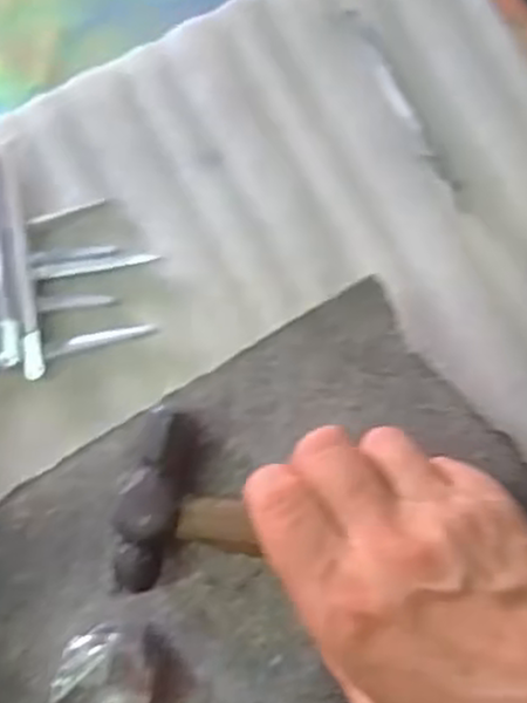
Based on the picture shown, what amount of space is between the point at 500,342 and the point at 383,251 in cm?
6.7

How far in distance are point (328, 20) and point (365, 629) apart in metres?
0.276

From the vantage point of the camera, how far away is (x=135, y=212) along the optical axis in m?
0.390

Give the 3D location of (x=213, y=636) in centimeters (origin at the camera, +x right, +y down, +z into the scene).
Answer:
(-1.7, 10.6, 31.4)

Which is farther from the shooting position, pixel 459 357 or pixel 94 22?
pixel 94 22

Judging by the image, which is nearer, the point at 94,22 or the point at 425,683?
the point at 425,683

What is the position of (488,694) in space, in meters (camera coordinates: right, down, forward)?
(0.066, 0.100, 0.234)

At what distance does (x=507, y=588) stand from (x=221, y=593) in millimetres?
115

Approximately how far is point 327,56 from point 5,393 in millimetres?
208

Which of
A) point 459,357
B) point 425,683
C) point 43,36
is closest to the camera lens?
point 425,683

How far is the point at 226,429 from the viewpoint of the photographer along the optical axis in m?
0.318

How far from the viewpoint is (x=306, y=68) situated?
0.388m

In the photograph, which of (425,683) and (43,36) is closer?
(425,683)

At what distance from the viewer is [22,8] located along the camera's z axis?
407mm

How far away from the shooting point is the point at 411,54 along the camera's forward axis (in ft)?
1.253

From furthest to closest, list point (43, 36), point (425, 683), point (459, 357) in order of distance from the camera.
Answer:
point (43, 36) → point (459, 357) → point (425, 683)

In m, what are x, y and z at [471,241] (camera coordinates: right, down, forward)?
(0.095, -0.050, 0.370)

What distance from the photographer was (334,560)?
0.252m

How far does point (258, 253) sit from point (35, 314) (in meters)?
0.100

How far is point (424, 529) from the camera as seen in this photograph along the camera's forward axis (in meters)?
0.250

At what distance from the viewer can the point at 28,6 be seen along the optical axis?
40.8 centimetres

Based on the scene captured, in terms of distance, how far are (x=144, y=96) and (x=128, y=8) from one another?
0.143 feet

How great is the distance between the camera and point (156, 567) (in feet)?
1.004
